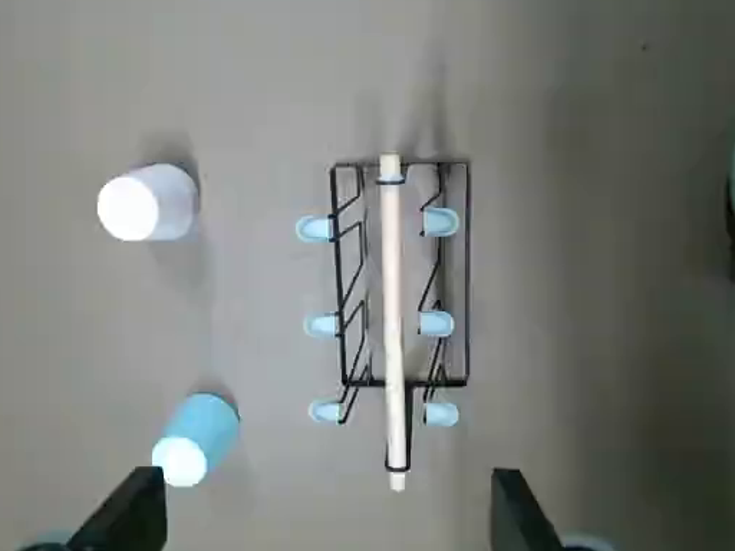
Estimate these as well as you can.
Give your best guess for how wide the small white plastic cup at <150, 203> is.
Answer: Best guess: 93 mm.
